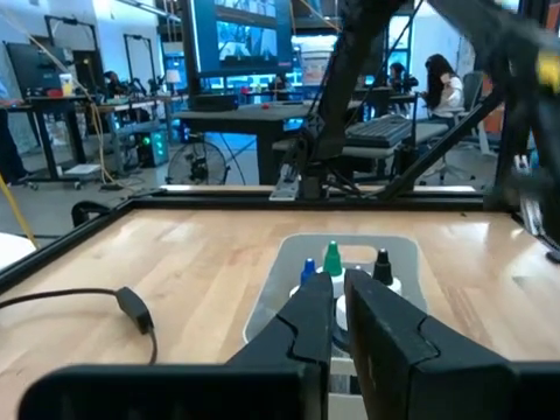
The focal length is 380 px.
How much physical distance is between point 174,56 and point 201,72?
13.920ft

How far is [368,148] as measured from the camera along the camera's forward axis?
964mm

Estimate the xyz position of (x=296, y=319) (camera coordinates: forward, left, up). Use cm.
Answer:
(7.4, -0.3, -2.1)

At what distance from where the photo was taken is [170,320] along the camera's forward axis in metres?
0.41

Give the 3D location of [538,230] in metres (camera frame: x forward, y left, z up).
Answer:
(0.575, -0.411, -0.032)

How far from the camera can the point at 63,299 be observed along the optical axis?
465 millimetres

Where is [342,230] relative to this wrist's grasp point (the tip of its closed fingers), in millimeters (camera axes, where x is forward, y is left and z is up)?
(524, -90, -14)

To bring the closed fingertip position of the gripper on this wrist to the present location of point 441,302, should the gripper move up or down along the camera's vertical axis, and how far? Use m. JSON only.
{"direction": "down", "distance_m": 0.085}

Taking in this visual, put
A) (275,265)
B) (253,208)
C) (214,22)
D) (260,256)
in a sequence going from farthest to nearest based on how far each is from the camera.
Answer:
(214,22) > (253,208) > (260,256) > (275,265)

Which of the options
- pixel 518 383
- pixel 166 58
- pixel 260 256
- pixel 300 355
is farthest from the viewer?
pixel 166 58

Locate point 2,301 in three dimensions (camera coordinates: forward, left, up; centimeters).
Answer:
(46.0, 32.8, -10.9)

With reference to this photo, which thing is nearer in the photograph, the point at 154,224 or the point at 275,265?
the point at 275,265

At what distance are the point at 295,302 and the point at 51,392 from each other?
52 mm

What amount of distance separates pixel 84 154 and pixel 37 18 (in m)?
1.61

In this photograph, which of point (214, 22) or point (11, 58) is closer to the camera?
point (214, 22)

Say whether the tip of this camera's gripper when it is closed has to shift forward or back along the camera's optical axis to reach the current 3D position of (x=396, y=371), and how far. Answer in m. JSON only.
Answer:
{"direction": "back", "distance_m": 0.043}

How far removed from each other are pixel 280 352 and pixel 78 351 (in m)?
0.39

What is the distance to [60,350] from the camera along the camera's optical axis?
14.80 inches

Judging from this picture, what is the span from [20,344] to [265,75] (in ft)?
4.26

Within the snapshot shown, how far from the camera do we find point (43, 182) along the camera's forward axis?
4.03m

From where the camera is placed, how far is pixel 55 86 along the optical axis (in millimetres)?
3839

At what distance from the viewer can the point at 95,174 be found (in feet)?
13.15

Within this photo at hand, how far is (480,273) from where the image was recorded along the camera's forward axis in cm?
47.3

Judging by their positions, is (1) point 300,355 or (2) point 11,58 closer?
(1) point 300,355

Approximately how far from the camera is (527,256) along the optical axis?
0.51 metres

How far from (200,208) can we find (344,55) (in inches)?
15.70

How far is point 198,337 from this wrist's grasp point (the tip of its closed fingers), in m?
0.31
